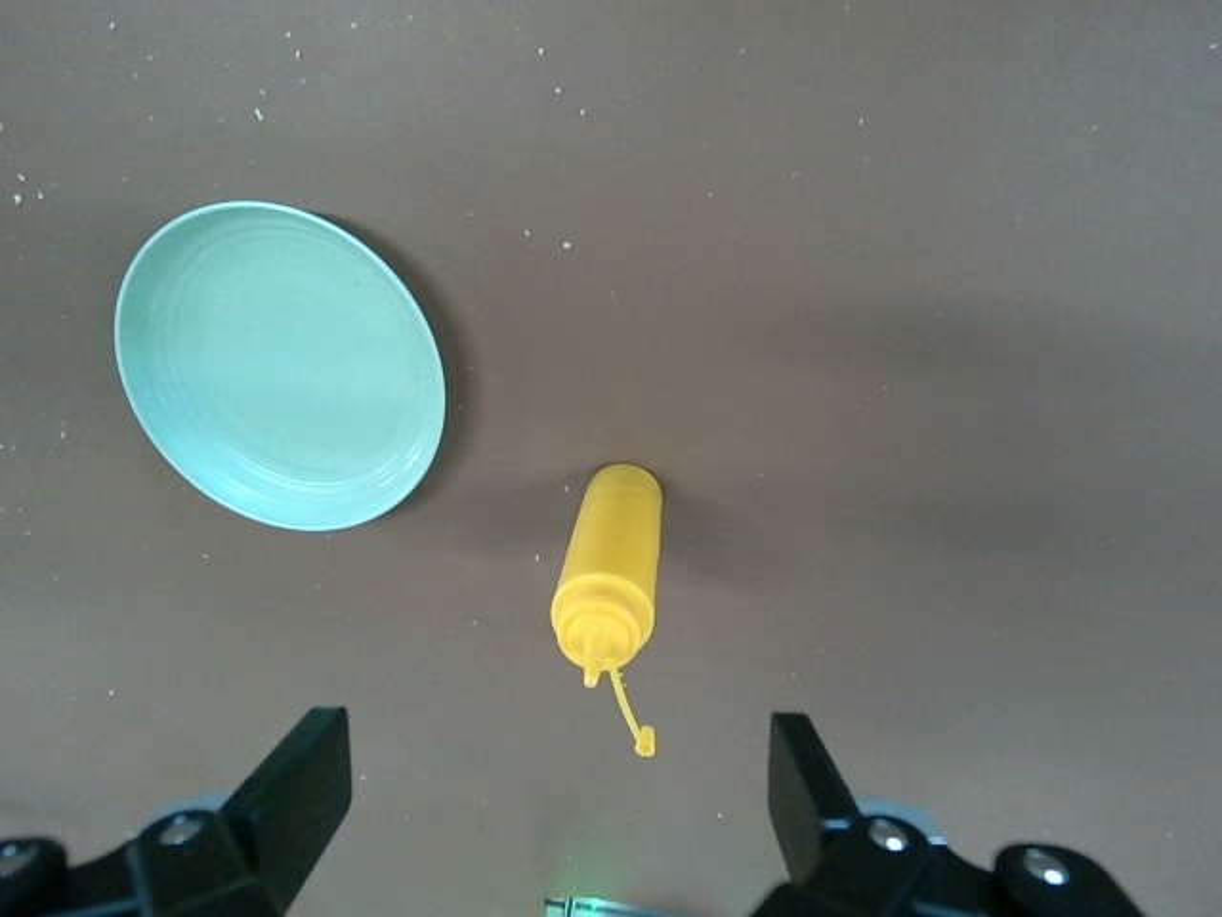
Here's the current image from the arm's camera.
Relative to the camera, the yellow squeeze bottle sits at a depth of 33 cm.
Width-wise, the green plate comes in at 20 cm.
